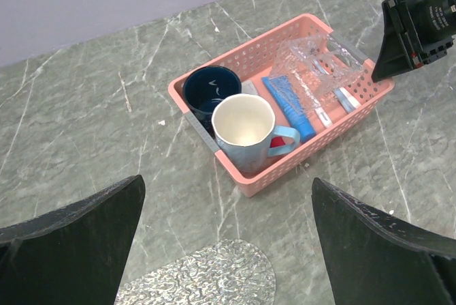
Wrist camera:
Prompt: If pixel rows were numbered from the bottom of the photo upward, which of the dark blue mug seen at (212, 82) or the light blue mug seen at (246, 129) would sit on a higher-numbered row?
a. the dark blue mug
b. the light blue mug
Response: a

Prompt: If the gripper pulled the grey strip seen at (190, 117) sideways toward itself, which way would the grey strip slide, left or right, from the camera's view?
a. right
b. left
Response: a

